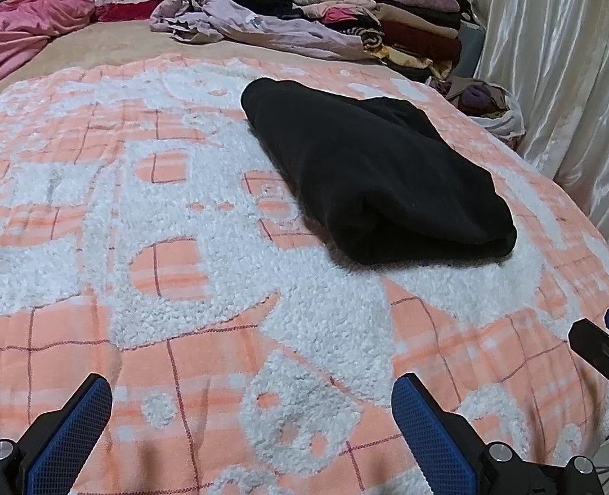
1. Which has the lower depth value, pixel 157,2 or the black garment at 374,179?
black garment at 374,179
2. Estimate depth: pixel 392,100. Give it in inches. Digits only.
14.5
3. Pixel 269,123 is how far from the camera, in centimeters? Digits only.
30.9
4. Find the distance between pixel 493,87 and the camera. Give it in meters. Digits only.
1.444
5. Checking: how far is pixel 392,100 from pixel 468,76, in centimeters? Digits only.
176.9
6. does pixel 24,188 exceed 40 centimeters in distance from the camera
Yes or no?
no
